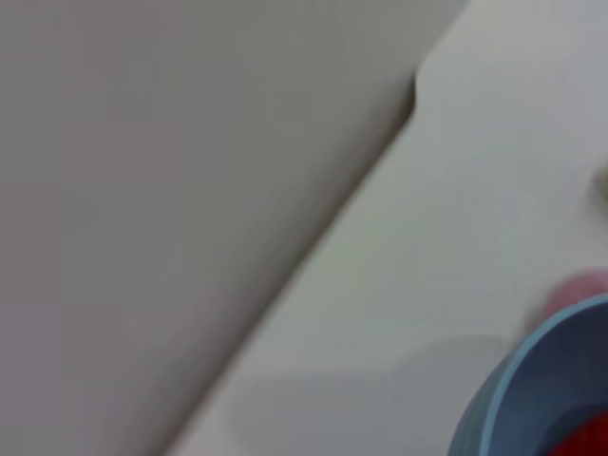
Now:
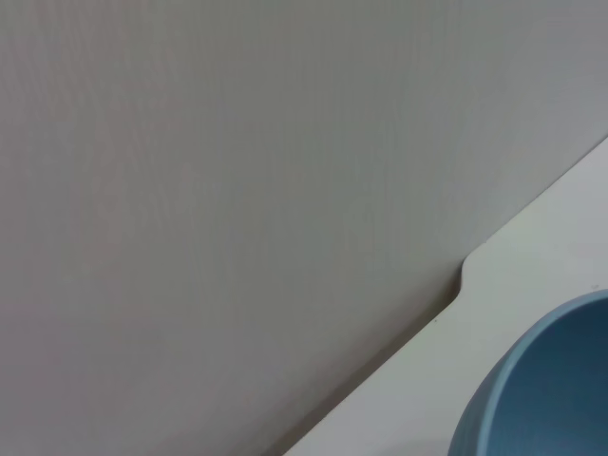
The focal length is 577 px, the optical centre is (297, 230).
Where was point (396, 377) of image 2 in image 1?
[359, 220]
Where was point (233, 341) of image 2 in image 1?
[168, 233]
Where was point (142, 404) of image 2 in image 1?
[84, 321]
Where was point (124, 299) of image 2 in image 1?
[13, 230]
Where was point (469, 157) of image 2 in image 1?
out of view
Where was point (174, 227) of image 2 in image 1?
[41, 134]
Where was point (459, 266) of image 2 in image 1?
[411, 79]
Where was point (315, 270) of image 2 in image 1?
[243, 132]
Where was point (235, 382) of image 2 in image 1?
[185, 270]
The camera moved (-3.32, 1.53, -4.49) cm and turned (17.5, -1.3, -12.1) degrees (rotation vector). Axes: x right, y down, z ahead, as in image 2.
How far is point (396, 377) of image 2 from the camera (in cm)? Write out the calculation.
In image 1: (359, 220)
Lens distortion: small
With the camera's turn undone = (359, 220) rotated by (-17.5, 1.3, 12.1) degrees = (357, 416)
Shift in x = 357 - 396 = -39 px
Pixels from centre = 357 - 297 = 60 px
Depth = (focal length × move right - pixels from centre × move ahead) / shift = (577 × (-3.32) - 60 × (-4.49)) / (-39) = (-1915.64 - (-269.4)) / (-39) = -1646.24 / (-39) = 42.2 cm
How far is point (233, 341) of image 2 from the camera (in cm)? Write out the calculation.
In image 1: (168, 233)
Lens distortion: small
With the camera's turn undone = (168, 233) rotated by (-17.5, 1.3, 12.1) degrees = (160, 386)
Shift in x = 160 - 233 = -73 px
Pixels from centre = 160 - 297 = -137 px
Depth = (focal length × move right - pixels from centre × move ahead) / shift = (577 × (-3.32) - (-137) × (-4.49)) / (-73) = (-1915.64 - 615.13) / (-73) = -2530.77 / (-73) = 34.7 cm
